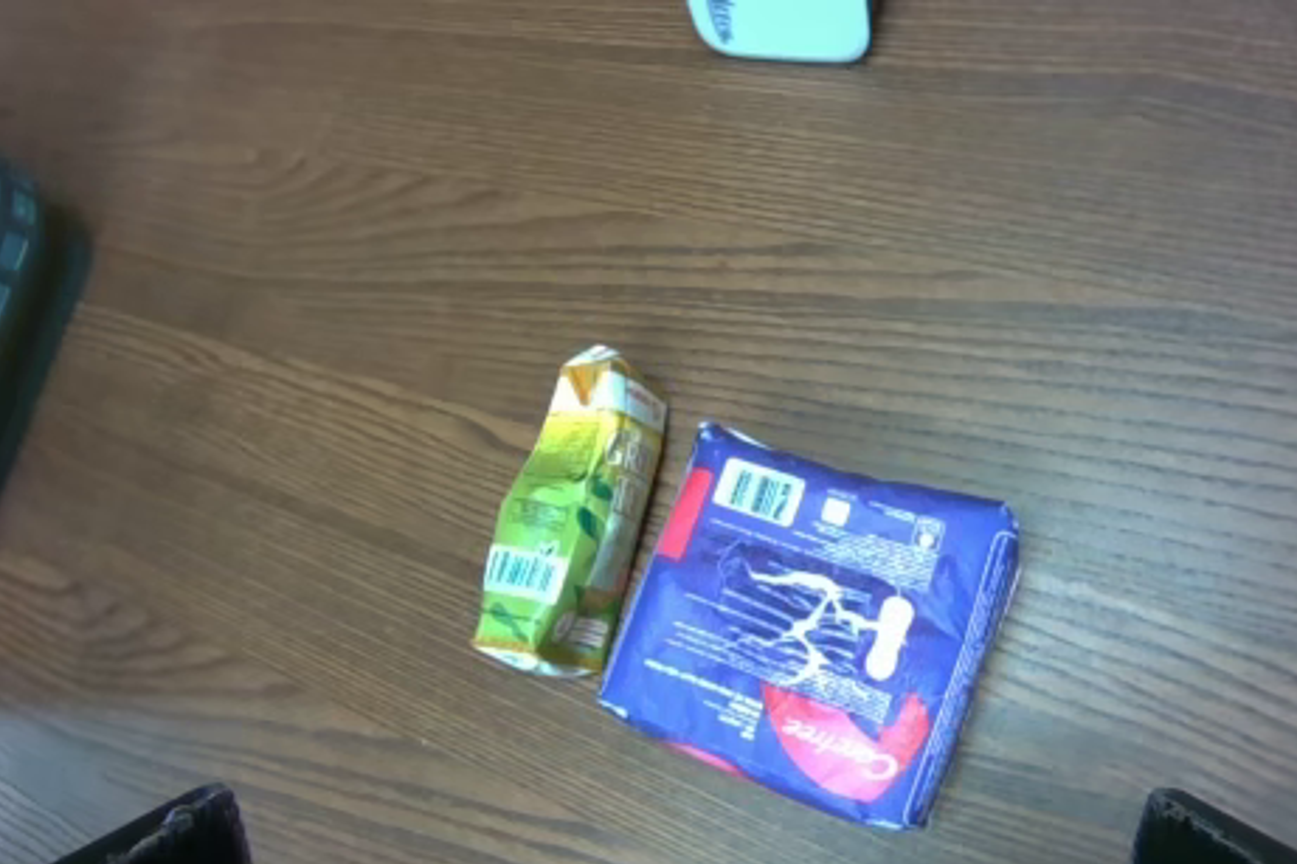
### left or right: which way does the green packet at pixel (569, 516) go to reach the purple packet at pixel (834, 575)?
Right

### Quick check: is the purple packet at pixel (834, 575) less than 6.3 centimeters wide? (yes/no)
No

### Assess: is the green packet at pixel (569, 516) narrow enough for a finger spread of 2 centimeters? (yes/no)
No

